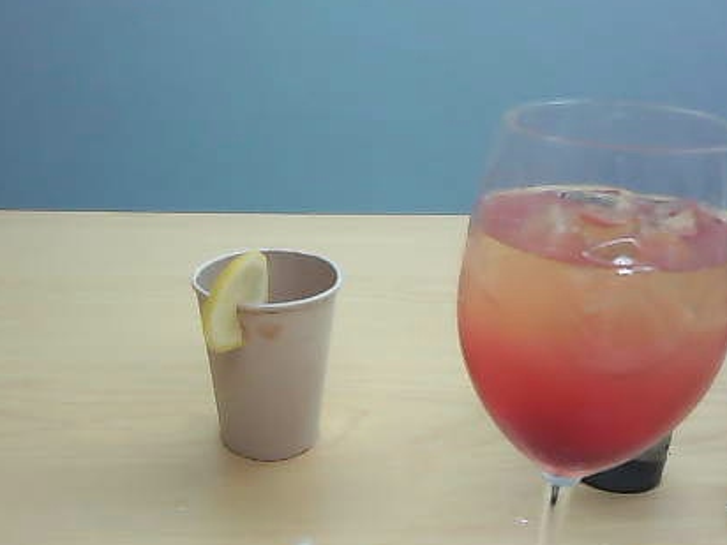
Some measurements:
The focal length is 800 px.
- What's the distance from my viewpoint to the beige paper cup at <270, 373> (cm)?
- 38.2 centimeters from the camera.
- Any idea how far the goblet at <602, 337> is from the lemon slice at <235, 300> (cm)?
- Best guess: 19.6 centimeters.
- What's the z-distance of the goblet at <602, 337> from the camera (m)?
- 0.208 meters or so.
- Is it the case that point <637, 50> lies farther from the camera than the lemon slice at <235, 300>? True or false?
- True
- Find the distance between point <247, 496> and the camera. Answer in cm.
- Roughly 38.2 centimeters from the viewpoint.
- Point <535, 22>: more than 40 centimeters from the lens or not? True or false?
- True
